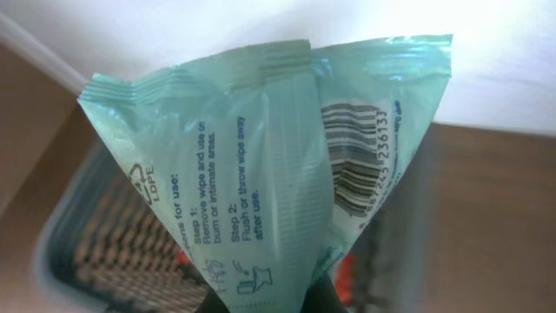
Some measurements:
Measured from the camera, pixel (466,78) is 17 in away.
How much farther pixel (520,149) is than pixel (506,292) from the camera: 3 in.
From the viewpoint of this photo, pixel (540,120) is 19 in away.
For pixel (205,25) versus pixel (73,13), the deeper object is pixel (73,13).
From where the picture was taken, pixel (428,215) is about 19 in away.
